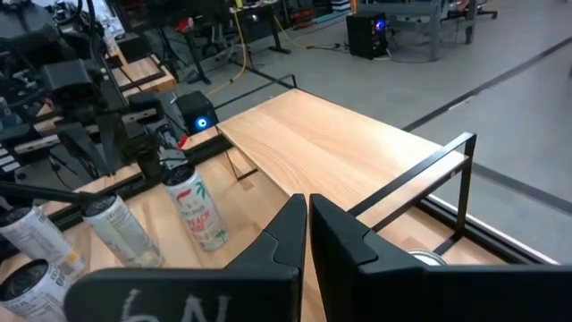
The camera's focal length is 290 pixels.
Between the black lid at [29, 274] and the white pink-dotted canned beverage at [183, 182], which would max() with key set to pixel x return, the white pink-dotted canned beverage at [183, 182] or the black lid at [29, 274]? the white pink-dotted canned beverage
If the black lid at [29, 274] were packed so it is in the same image column as the white pink-dotted canned beverage at [183, 182], would that mean pushing it left? no
